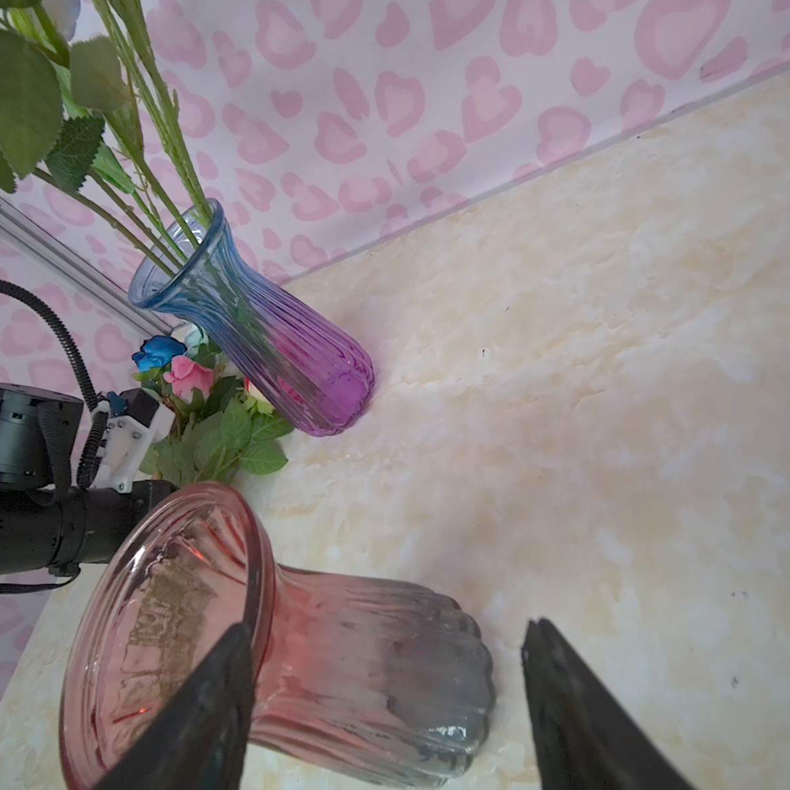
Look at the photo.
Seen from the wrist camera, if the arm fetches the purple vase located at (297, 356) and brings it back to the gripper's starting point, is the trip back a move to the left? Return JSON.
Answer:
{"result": "no"}
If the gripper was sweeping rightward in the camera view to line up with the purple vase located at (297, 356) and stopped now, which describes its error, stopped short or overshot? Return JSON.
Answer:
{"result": "overshot"}
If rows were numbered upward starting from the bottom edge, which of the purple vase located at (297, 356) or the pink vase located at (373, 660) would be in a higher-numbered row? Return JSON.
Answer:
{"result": "the purple vase"}
